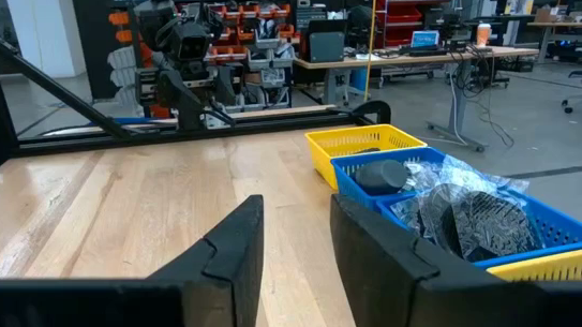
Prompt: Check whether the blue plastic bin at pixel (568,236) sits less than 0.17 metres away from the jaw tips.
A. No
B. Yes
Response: A

